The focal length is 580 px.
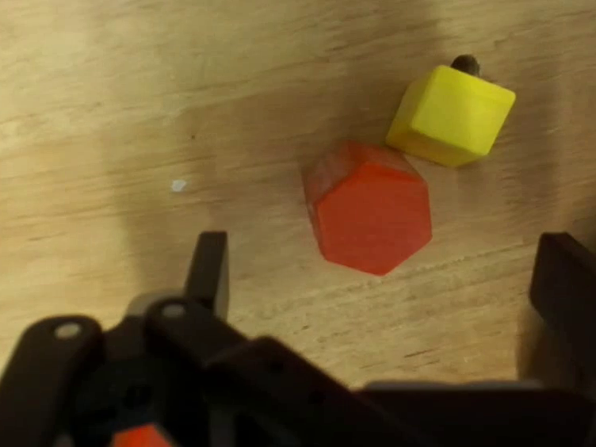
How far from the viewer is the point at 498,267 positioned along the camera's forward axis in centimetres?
22.4

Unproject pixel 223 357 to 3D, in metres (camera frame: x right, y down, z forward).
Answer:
(-0.012, 0.021, 0.093)

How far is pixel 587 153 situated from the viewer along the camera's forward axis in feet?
0.68

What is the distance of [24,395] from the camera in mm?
89

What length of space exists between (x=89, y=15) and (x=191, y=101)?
3.9cm

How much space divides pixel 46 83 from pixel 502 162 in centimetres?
15.5

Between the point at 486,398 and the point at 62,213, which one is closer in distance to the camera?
the point at 486,398

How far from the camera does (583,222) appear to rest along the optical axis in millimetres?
219

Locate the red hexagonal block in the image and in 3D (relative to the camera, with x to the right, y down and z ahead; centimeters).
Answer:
(372,221), at (2.3, -0.1, 17.7)

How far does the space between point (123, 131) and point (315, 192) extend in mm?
66

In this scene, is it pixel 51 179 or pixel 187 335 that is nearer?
pixel 187 335

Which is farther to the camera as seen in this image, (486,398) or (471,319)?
(471,319)

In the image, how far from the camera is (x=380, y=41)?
0.607 ft

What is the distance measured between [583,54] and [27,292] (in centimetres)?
20.9

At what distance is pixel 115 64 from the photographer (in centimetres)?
18.0

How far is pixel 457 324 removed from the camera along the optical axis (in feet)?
0.76

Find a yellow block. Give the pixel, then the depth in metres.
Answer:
(454,116), 0.177 metres

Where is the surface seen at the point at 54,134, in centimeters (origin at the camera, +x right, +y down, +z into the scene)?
(-7.9, -2.9, 18.6)

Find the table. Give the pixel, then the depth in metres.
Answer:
[12, 234], 0.198 metres

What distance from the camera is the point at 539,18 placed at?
0.19m
